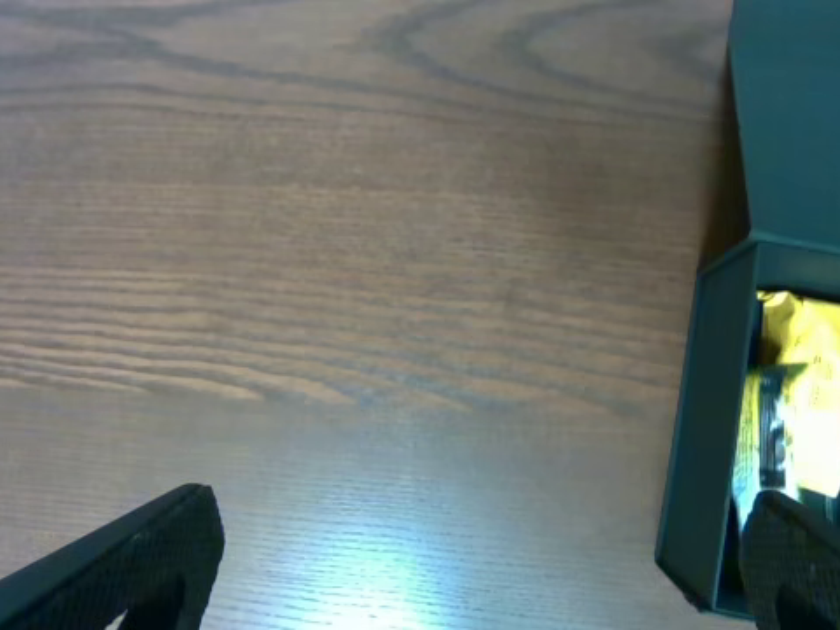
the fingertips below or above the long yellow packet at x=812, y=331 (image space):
Below.
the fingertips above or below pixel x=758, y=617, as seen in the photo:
Above.
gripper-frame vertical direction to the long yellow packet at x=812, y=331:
Down.
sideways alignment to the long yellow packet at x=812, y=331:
Right: 193 millimeters.
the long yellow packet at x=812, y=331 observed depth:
324 millimeters.
